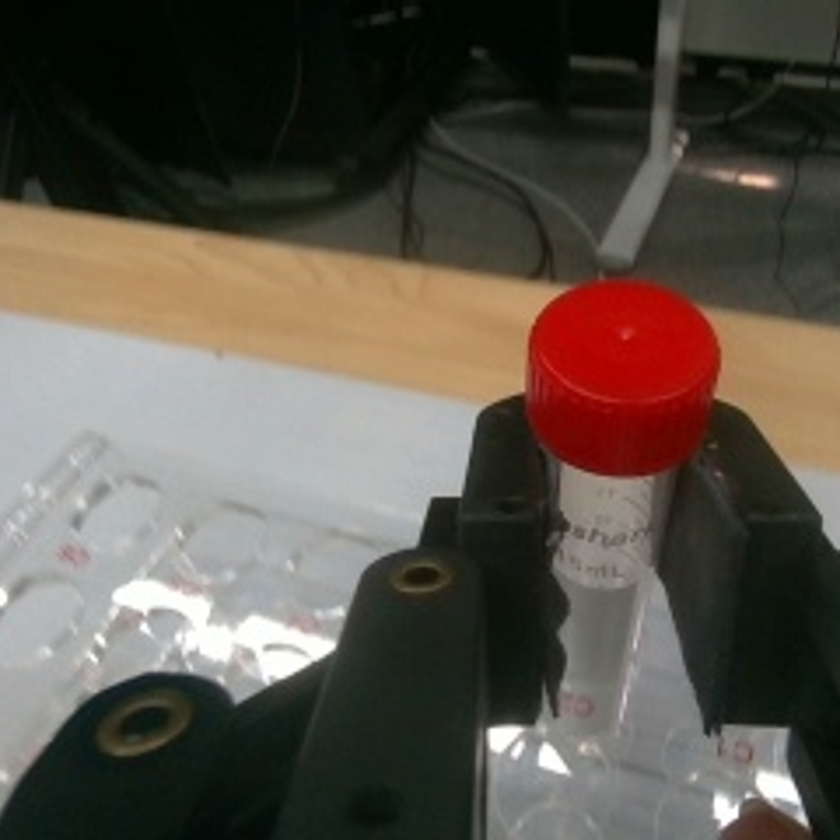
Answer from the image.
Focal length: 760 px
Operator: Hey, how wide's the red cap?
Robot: approx. 1.7 cm
